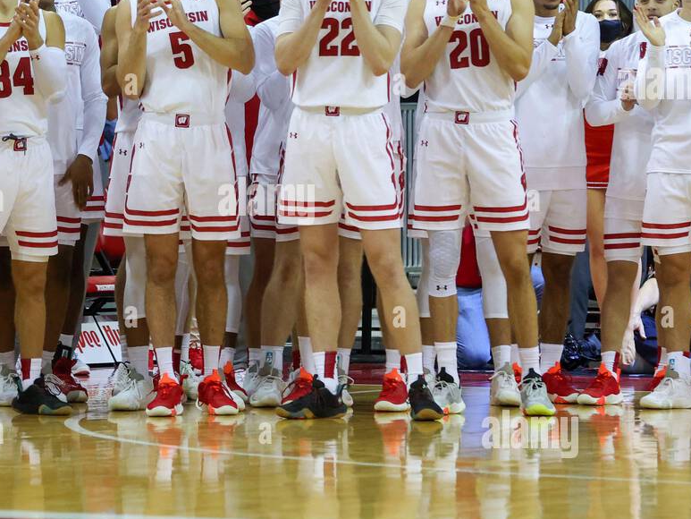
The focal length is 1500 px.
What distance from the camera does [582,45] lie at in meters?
7.63

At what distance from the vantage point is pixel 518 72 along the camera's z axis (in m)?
7.02

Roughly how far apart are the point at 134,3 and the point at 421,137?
5.04 ft

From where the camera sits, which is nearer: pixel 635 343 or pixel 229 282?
pixel 229 282

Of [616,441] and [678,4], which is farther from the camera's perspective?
[678,4]

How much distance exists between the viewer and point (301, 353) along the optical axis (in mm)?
7770

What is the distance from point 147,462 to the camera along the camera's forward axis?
556cm

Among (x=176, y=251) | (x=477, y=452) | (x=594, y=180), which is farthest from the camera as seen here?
(x=594, y=180)

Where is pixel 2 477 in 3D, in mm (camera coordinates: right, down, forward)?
(-1204, 765, 5214)

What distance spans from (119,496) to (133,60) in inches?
112

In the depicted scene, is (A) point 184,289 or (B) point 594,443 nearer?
(B) point 594,443

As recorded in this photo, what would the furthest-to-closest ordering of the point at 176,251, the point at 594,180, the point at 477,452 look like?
the point at 594,180, the point at 176,251, the point at 477,452

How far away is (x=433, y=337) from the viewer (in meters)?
7.44

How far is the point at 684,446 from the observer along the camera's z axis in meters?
6.06

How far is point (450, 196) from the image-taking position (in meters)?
7.17

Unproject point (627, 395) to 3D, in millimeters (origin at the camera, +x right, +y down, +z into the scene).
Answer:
(1521, 730, 8186)

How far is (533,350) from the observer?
7250 millimetres

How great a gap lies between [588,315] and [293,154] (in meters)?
4.61

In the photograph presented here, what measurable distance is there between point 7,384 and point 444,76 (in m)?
2.73

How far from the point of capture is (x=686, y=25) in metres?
7.55

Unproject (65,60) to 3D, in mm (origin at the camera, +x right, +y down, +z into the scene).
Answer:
(-1409, -1002, 7481)

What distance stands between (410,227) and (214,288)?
101cm

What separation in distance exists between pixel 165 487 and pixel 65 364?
3.32 m
